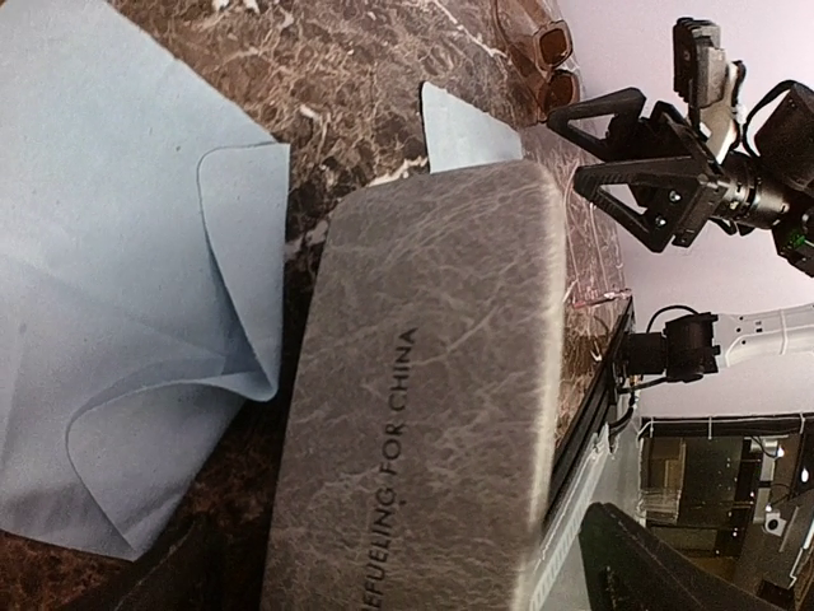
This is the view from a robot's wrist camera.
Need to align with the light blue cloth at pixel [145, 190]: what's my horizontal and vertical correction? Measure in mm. Left by 68 millimetres and up by 75 millimetres.
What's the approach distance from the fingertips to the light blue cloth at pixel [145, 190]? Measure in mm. 40 millimetres.
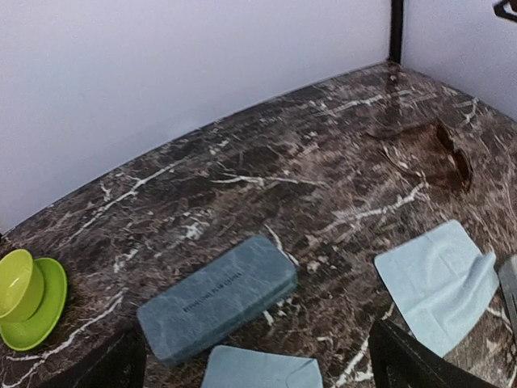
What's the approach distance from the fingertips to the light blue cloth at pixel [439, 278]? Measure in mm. 128 millimetres.
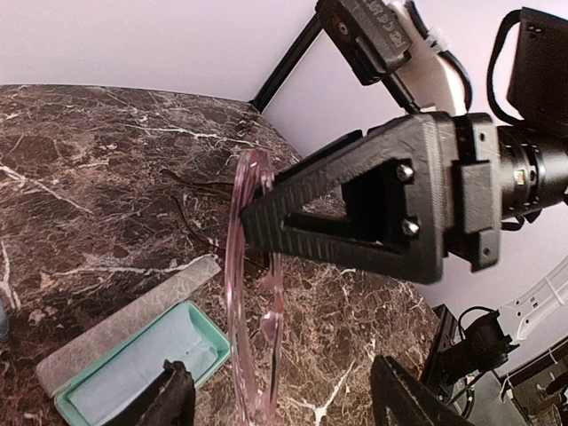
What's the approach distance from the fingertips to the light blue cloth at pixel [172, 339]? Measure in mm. 115 millimetres.
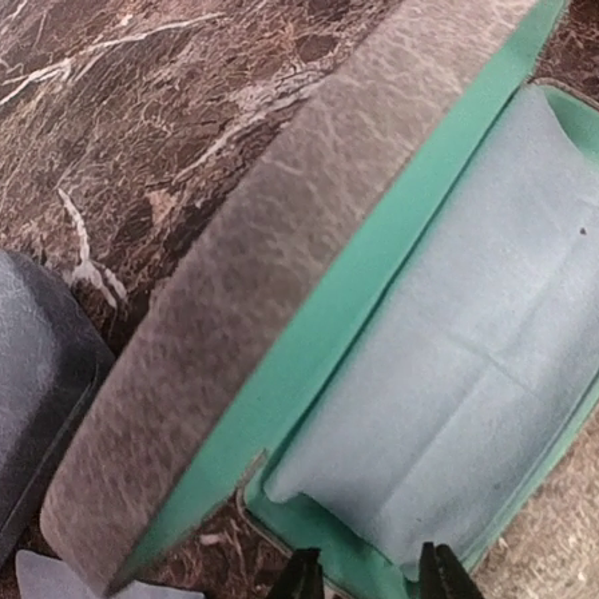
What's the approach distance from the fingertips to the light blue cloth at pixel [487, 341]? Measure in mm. 50 millimetres.
